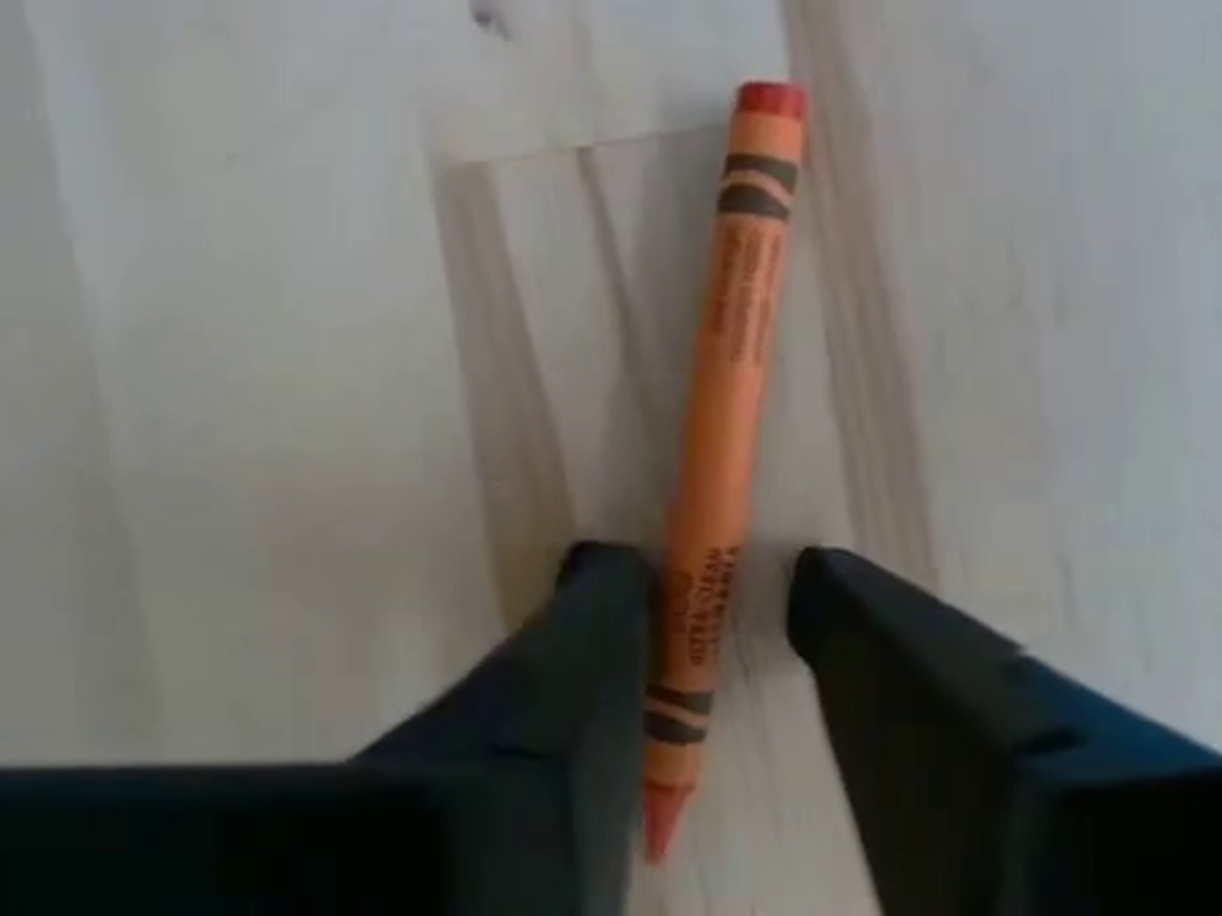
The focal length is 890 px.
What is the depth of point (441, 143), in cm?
7.9
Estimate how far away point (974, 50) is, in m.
0.08
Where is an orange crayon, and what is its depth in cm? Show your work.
Position in the image: (720, 482)
Opposite edges: (657, 860), (773, 84)
Size in pixels = √((773 - 657)² + (860 - 84)²) = 785 px
Actual size ≈ 7.2 cm
Distance from the camera = focal length × actual size / size in pixels = 890 × 7.2 / 785 = 8.2 cm
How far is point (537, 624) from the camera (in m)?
0.07
